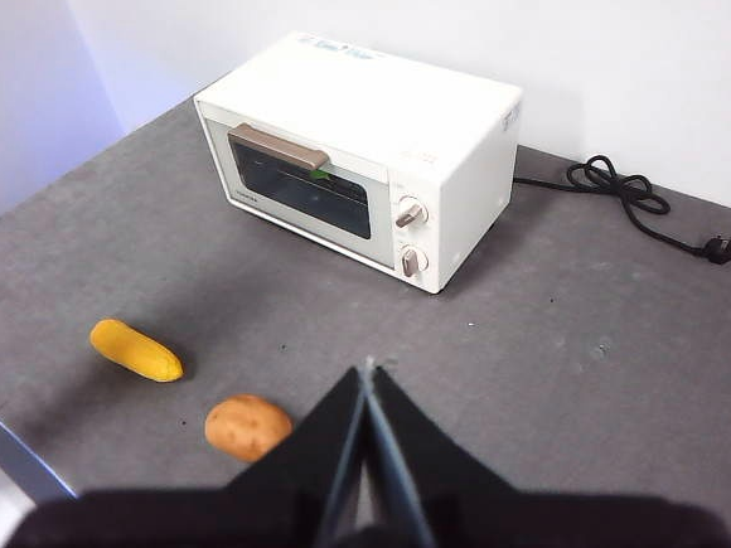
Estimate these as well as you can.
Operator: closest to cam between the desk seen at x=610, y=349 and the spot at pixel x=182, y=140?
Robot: The desk seen at x=610, y=349
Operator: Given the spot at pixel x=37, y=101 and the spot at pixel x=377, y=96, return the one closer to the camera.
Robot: The spot at pixel x=377, y=96
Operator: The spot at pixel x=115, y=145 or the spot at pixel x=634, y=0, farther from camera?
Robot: The spot at pixel x=115, y=145
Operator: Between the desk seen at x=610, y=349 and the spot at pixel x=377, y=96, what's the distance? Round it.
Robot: 41 cm
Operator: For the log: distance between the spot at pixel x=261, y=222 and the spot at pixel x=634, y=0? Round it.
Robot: 57 cm
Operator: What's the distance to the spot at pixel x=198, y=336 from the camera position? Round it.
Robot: 71 cm
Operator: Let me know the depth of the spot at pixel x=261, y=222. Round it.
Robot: 85 cm
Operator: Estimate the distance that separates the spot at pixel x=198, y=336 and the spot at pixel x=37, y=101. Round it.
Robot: 110 cm
